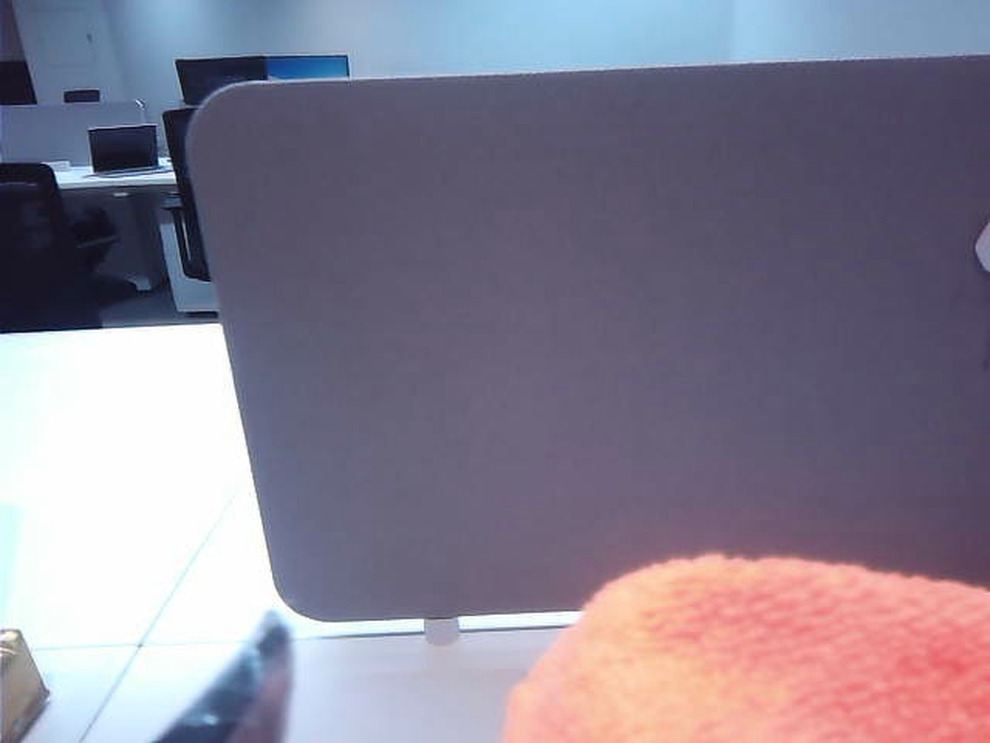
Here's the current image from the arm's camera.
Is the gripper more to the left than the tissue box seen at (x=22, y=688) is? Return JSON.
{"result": false}
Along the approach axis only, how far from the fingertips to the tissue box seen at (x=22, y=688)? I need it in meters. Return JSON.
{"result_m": 0.195}
